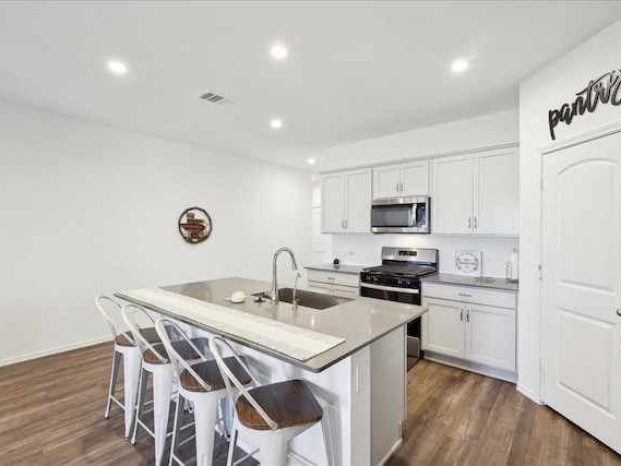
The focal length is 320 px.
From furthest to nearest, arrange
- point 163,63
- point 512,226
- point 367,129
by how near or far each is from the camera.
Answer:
point 367,129
point 512,226
point 163,63

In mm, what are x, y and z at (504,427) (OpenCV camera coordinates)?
(1399, 1398, 2230)

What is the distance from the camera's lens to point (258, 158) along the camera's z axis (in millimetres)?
5742

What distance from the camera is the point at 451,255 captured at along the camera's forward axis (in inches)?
152

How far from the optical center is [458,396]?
269cm

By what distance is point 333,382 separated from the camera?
1578 millimetres

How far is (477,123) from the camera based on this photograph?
3419 millimetres

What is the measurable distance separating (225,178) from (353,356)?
4.40 meters

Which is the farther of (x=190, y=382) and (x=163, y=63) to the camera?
(x=163, y=63)

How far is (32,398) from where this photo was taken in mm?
2772

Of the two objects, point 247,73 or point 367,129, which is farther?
point 367,129

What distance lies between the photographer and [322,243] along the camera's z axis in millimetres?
7190

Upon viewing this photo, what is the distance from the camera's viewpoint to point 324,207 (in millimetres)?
4808

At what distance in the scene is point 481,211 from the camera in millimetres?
3350

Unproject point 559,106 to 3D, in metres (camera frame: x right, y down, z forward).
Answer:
(1.87, -0.95, 2.32)

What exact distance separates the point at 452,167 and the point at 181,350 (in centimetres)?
325

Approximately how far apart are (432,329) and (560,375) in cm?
119

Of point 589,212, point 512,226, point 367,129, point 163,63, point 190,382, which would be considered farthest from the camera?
point 367,129

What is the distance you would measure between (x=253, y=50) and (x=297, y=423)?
7.71ft

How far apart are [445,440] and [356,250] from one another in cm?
294

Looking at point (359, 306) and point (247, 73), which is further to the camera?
point (247, 73)

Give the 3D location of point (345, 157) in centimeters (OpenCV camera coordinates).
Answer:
(52, -112, 468)

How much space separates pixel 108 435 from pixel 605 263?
3.54m
